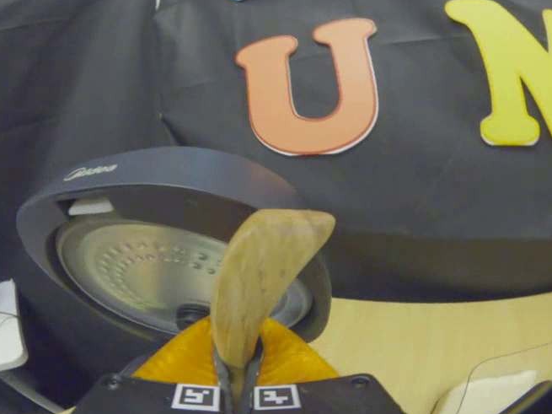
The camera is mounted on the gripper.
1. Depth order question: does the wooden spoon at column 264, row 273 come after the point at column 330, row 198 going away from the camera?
No.
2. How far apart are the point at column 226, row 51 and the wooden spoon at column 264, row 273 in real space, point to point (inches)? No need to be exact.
29 inches.
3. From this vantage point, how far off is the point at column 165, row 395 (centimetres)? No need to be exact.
6 centimetres.
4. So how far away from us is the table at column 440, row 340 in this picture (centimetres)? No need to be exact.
37 centimetres.
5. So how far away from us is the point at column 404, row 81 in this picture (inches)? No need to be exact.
16 inches.
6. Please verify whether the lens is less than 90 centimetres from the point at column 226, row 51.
Yes.
